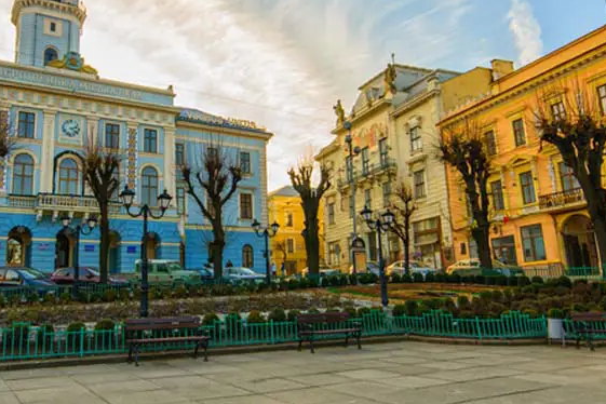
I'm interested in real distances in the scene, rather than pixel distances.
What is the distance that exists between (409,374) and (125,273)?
28.7m

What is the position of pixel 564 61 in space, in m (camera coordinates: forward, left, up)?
(33.86, -15.12, 8.34)

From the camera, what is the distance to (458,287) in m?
23.4

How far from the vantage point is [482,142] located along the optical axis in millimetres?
28990

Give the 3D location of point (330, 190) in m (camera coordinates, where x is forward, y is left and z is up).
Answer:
(53.32, -2.27, 1.11)

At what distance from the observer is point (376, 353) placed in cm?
1198

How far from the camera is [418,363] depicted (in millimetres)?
10331

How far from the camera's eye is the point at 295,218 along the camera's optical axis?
73.4 m

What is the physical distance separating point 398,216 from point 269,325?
3165cm

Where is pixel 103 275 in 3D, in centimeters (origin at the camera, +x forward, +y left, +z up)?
(2353, 916, -337)

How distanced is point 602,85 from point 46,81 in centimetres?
3403

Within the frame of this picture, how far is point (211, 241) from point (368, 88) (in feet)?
70.2

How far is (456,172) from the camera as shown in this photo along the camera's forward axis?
39886 mm

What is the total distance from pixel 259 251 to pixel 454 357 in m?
32.6

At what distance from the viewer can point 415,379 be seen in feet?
27.8

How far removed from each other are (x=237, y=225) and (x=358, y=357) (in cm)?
3126

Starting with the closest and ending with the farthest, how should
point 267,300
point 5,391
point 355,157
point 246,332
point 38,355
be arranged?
point 5,391 → point 38,355 → point 246,332 → point 267,300 → point 355,157

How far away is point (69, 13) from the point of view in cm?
4139

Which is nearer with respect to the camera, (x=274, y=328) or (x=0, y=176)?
(x=274, y=328)

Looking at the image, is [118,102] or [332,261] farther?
[332,261]

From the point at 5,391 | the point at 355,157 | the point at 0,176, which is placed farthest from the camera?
the point at 355,157

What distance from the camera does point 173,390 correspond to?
7.62 m

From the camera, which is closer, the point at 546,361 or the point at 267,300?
the point at 546,361
